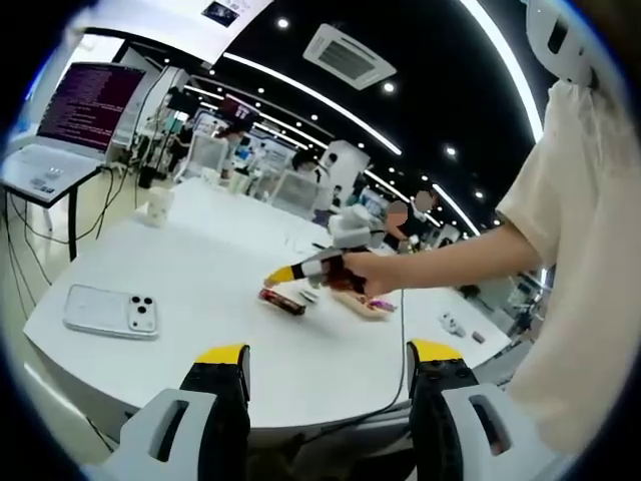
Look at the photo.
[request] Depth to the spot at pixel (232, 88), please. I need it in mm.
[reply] Roughly 4259 mm
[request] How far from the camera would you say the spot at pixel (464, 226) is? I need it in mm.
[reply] Roughly 4576 mm
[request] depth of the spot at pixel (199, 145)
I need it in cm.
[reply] Roughly 159.5 cm
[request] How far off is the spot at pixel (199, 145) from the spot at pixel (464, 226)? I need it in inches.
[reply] Roughly 221.5 in
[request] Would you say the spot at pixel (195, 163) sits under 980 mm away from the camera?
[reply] No
